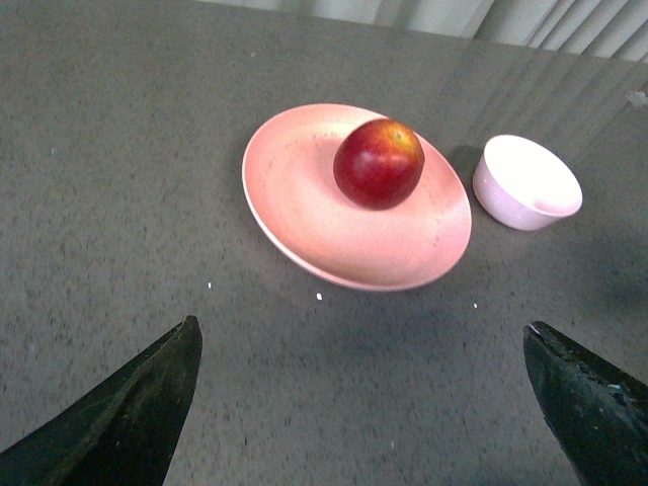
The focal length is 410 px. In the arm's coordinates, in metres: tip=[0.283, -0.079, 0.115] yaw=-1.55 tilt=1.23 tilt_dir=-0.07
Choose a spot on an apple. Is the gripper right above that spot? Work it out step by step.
Apple: at (379, 161)
Where the gripper would land: (252, 476)
Offset right in the picture ~ 0.072 m
Offset up in the picture ~ 0.233 m
Picture right, in the arm's axes = (cos(yaw), sin(yaw)) = (cos(-1.55), sin(-1.55)) = (0.021, -1.000)
Picture up, in the arm's axes = (-sin(yaw), cos(yaw)) = (1.000, 0.021)
Move = offset right * picture right + offset up * picture up = 0.072 * (0.021, -1.000) + 0.233 * (1.000, 0.021) = (0.235, -0.067) m
New position = tip + move = (0.283, -0.079) + (0.235, -0.067) = (0.518, -0.146) m
Length of the move = sqrt(0.235**2 + (-0.067)**2) = 0.244 m
Lined up (within 0.02 m)? 0.244 >= 0.02, so no
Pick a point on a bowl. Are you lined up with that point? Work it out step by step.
Bowl: at (522, 184)
Where the gripper would land: (252, 476)
Offset right in the picture ~ 0.276 m
Offset up in the picture ~ 0.312 m
Picture right, in the arm's axes = (cos(yaw), sin(yaw)) = (cos(-1.55), sin(-1.55)) = (0.021, -1.000)
Picture up, in the arm's axes = (-sin(yaw), cos(yaw)) = (1.000, 0.021)
Move = offset right * picture right + offset up * picture up = 0.276 * (0.021, -1.000) + 0.312 * (1.000, 0.021) = (0.318, -0.269) m
New position = tip + move = (0.283, -0.079) + (0.318, -0.269) = (0.601, -0.348) m
Length of the move = sqrt(0.318**2 + (-0.269)**2) = 0.417 m
Lined up (within 0.02 m)? 0.417 >= 0.02, so no
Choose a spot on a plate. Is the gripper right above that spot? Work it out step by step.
Plate: at (401, 247)
Where the gripper would land: (252, 476)
Offset right in the picture ~ 0.111 m
Offset up in the picture ~ 0.188 m
Picture right, in the arm's axes = (cos(yaw), sin(yaw)) = (cos(-1.55), sin(-1.55)) = (0.021, -1.000)
Picture up, in the arm's axes = (-sin(yaw), cos(yaw)) = (1.000, 0.021)
Move = offset right * picture right + offset up * picture up = 0.111 * (0.021, -1.000) + 0.188 * (1.000, 0.021) = (0.190, -0.107) m
New position = tip + move = (0.283, -0.079) + (0.190, -0.107) = (0.473, -0.186) m
Length of the move = sqrt(0.190**2 + (-0.107)**2) = 0.218 m
Lined up (within 0.02 m)? 0.218 >= 0.02, so no
